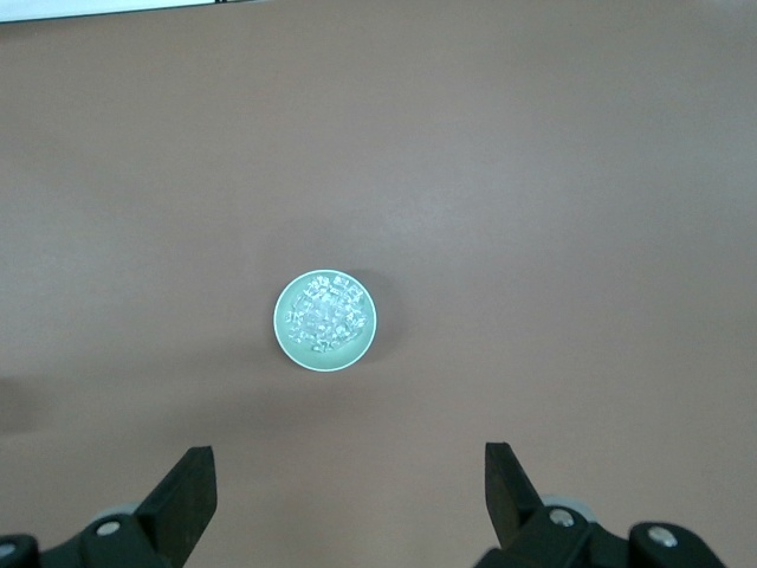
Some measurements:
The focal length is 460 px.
Before I do anything, I need to know how wide the bowl is. I need it in centimeters. A rough figure will do. Tell me briefly.
=> Looks like 14 centimeters.
what depth is the bowl at
I need it in centimeters. A rough figure will do. Tell me briefly.
=> Maybe 62 centimeters.
